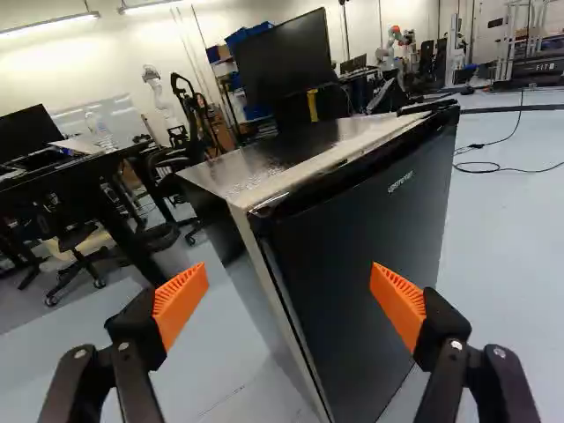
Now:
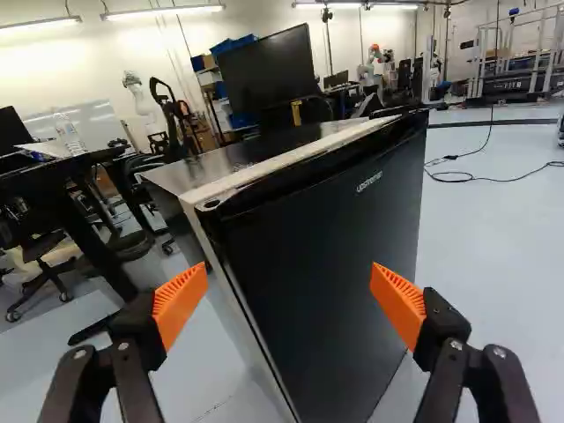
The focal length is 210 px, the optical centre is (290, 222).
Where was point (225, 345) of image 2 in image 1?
[248, 331]
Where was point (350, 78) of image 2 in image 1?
[368, 63]
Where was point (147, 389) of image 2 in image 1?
on the gripper
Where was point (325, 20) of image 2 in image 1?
[342, 3]
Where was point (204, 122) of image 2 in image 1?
[219, 114]
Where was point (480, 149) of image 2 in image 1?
[508, 137]
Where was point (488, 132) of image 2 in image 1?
[517, 119]
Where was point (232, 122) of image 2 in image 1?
[247, 114]
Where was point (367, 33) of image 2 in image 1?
[386, 13]
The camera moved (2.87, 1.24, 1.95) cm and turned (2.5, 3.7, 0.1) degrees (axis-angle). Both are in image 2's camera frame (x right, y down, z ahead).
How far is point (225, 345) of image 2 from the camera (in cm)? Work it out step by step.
Same point in image 1: (248, 331)
Lens distortion: small
Without the rotation = (248, 331) rotated by (-2.5, -3.7, -0.1) degrees = (233, 345)
Disparity in x = 233 - 225 = 8 px, too small to triangulate
Depth: about 87.0 cm
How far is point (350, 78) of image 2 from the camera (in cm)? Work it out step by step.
Same point in image 1: (368, 63)
Lens distortion: small
Without the rotation = (368, 63) rotated by (-2.5, -3.7, -0.1) degrees = (351, 80)
Disparity in y = 80 - 78 = 2 px, too small to triangulate
Depth: about 650.8 cm
